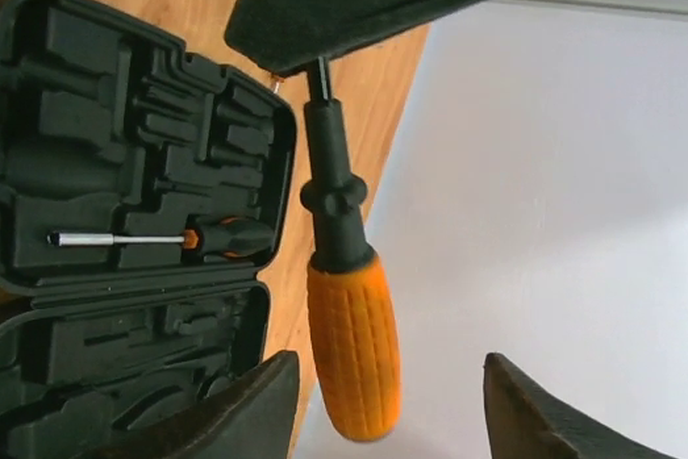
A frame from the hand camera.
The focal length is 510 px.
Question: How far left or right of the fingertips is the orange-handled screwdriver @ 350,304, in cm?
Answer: 1.0 to the left

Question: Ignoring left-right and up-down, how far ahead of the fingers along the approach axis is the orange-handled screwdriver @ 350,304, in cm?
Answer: 0.7

